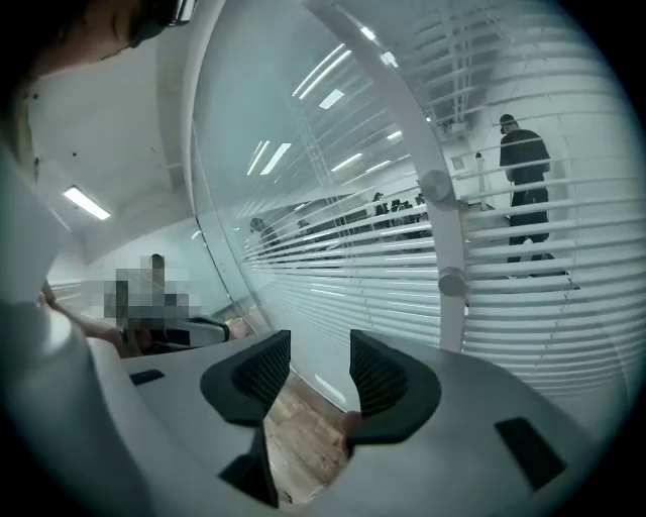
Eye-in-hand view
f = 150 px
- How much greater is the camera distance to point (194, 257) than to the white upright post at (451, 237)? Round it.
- 304 centimetres
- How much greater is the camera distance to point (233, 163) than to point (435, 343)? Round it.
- 27 centimetres
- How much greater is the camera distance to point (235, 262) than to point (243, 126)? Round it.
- 69 centimetres
